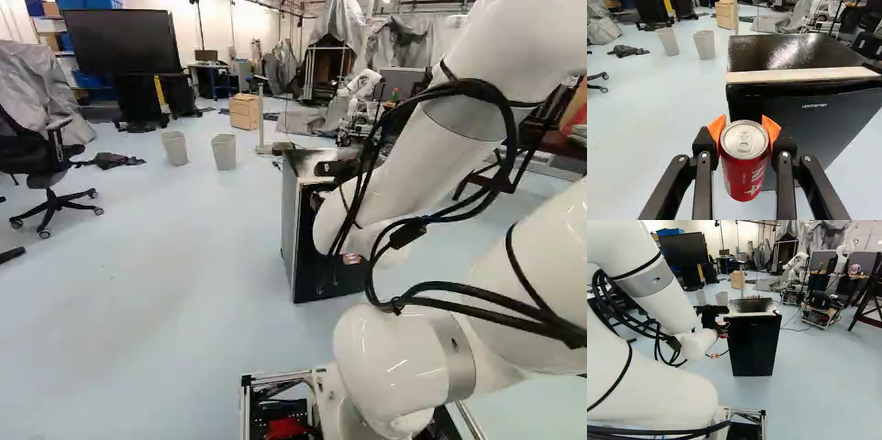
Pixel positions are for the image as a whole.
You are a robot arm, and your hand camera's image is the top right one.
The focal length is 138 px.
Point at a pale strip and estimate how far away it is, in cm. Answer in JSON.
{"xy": [804, 74], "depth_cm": 38.3}
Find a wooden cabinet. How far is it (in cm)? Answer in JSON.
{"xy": [724, 15], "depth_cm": 335.2}
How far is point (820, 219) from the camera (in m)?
0.09
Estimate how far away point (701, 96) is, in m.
1.55
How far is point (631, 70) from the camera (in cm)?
199.7
